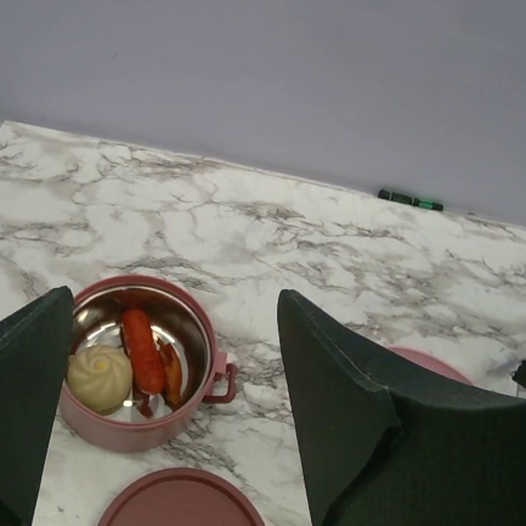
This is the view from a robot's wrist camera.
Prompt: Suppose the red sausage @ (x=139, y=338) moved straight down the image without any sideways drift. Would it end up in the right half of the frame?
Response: no

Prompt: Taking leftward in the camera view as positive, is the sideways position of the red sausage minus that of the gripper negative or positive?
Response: positive

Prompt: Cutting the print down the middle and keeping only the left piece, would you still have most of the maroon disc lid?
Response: yes

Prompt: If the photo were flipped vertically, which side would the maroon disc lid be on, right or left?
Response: left

